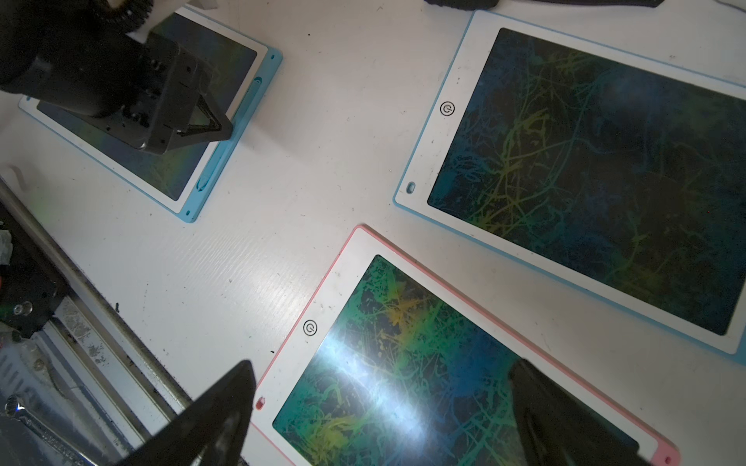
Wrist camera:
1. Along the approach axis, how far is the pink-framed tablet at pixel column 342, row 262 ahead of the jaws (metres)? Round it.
0.13
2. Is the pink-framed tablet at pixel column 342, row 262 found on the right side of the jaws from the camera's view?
No.
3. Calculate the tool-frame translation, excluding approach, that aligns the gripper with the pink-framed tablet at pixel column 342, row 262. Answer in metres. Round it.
0.03 left and 0.04 down
